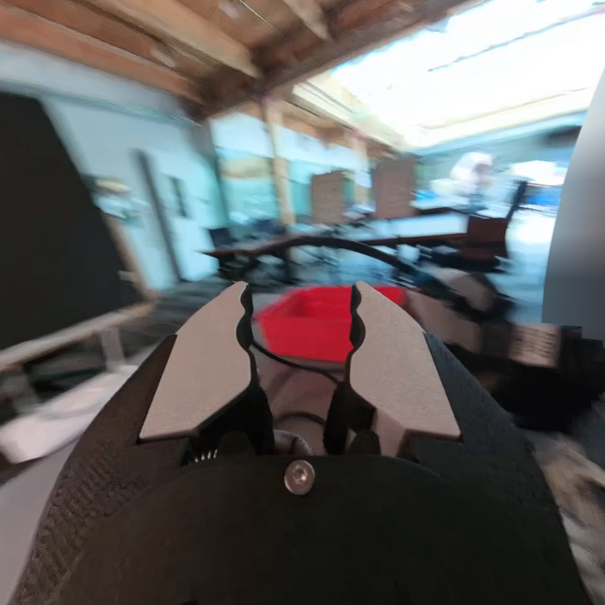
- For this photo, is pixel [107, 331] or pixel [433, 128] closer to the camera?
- pixel [107, 331]
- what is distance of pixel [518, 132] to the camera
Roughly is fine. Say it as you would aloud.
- four hundred twenty-five centimetres
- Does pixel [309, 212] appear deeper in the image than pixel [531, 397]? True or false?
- true
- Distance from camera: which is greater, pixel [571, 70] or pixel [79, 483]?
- pixel [571, 70]
